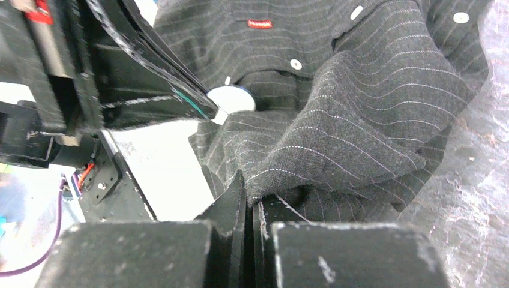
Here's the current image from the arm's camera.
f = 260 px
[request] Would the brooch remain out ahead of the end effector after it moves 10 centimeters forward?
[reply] no
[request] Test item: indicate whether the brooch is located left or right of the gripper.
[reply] left
